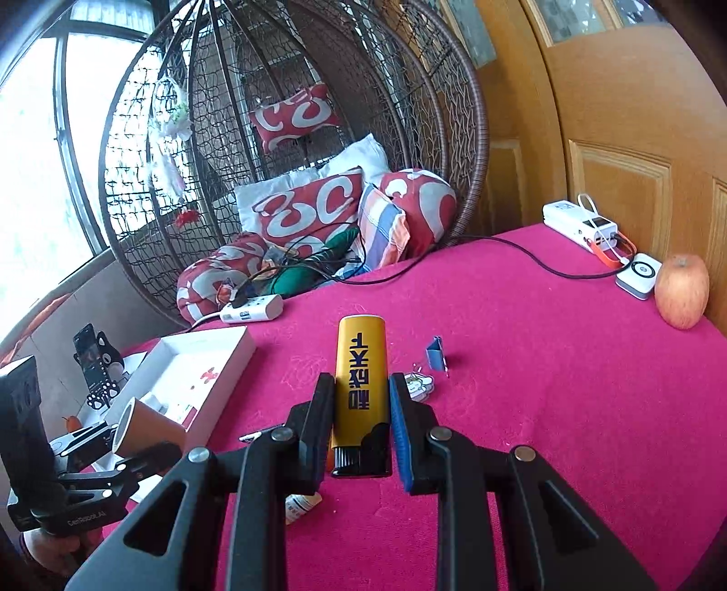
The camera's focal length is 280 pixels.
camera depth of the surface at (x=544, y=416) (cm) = 17.4
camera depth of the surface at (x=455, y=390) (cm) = 22.9
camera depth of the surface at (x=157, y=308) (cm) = 51.2
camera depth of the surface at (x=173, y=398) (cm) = 33.4
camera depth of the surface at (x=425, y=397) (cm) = 23.1
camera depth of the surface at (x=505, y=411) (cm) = 19.3
